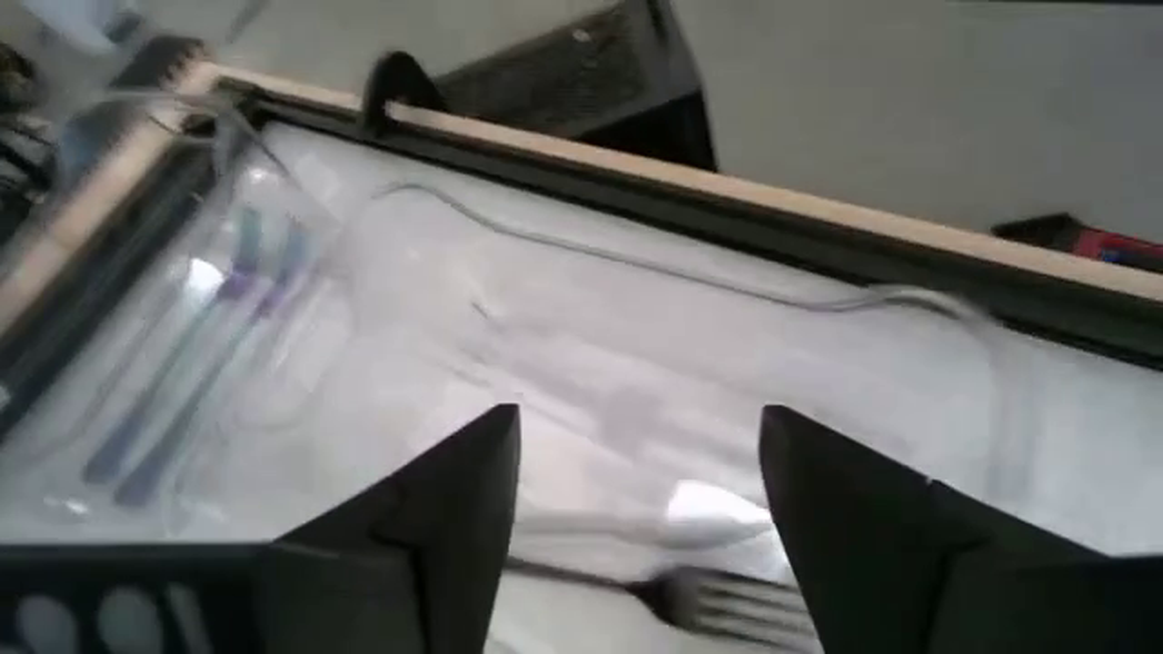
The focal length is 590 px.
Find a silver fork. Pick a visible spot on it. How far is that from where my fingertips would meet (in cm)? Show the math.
Where the fingertips would meet: at (645, 430), depth ≈ 10.9 cm
Silver fork: at (713, 602), depth ≈ 24.9 cm
Forward = object depth - fingertip depth = 24.9 - 10.9 = 14.0 cm
Right of the fingertips ≈ 4.2 cm
Down from the fingertips ≈ 9.7 cm
Straight-line distance = √(forward² + right² + down²) = √(14.0² + 4.2² + 9.7²) = 17.5 cm
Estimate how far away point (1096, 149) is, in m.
1.102
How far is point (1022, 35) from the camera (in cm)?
126.4
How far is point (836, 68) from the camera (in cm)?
138.5
